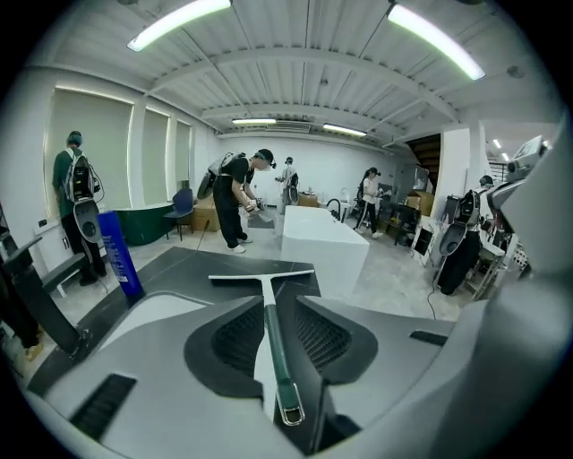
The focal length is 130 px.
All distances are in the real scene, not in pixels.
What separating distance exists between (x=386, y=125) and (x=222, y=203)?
4.428 meters

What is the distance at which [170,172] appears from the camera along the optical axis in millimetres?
2534

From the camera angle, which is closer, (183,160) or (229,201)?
(229,201)

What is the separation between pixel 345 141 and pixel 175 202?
16.093ft

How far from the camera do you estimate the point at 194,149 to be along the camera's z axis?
3151 mm

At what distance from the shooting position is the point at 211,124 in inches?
128.85

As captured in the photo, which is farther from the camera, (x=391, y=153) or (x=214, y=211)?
(x=391, y=153)

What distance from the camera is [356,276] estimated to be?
1197mm

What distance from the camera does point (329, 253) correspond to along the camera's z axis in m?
1.127

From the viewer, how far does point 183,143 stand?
110.48 inches

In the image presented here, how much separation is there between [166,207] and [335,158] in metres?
4.962

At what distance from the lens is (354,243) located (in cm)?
109.3

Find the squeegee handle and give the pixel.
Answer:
[271, 337]

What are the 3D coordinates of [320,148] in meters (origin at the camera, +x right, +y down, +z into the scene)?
(1.169, -2.769, 4.153)

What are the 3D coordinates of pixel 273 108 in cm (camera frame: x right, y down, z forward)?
(-30.0, -293.8, 265.2)

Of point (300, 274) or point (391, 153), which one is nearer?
point (300, 274)

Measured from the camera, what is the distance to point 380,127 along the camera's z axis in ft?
8.823

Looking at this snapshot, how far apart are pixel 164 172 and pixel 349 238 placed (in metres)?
3.963
